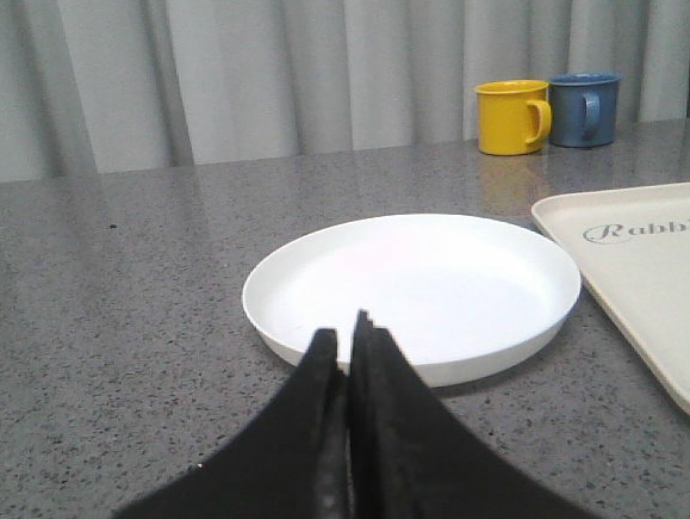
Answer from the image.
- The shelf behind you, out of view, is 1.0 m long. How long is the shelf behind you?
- 1.0 m
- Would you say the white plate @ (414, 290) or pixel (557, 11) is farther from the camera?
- That's pixel (557, 11).
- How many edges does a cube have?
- 12 edges
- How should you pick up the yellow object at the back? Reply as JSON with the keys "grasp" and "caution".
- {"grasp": "close the fingers on the handle or the rim, keeping it upright", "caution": "avoid knocking the item next to it, and move slowly in case it holds liquid"}
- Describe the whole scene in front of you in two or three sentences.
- A shallow, round white dish sits on a dark speckled surface, with part of a cream tray with lettering on it to the right. A yellow mug and a blue mug stand together at the back, in front of a pale, ridged backdrop. My dark gripper fingers reach in from the bottom of the view.
